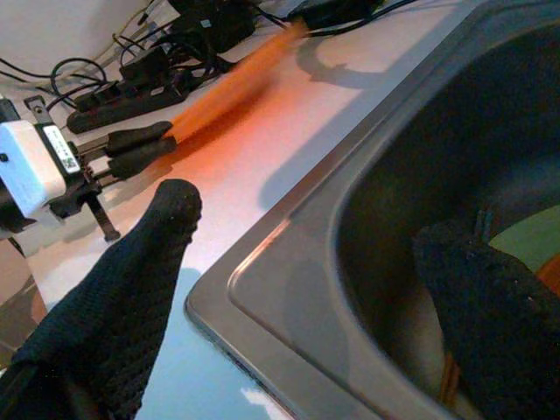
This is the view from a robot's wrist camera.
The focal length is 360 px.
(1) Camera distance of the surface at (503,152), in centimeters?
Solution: 34.8
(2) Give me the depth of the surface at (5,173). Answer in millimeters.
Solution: 207
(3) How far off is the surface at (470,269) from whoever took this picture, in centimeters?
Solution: 7.7
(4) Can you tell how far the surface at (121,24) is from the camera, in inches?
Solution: 27.6
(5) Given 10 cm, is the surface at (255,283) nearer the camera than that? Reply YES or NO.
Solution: NO
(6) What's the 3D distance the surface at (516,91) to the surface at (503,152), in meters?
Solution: 0.060
